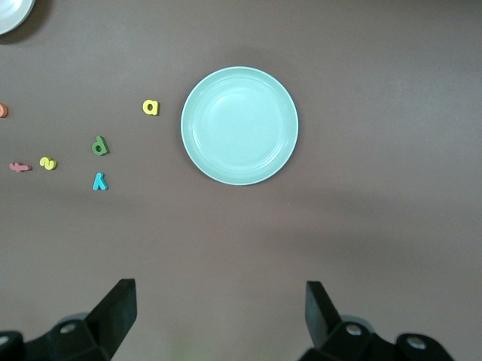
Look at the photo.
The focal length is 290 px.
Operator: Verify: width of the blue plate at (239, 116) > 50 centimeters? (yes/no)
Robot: No
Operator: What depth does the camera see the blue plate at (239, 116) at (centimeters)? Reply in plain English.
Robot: Measured from the camera, the blue plate at (239, 116) is 50.5 centimeters away.
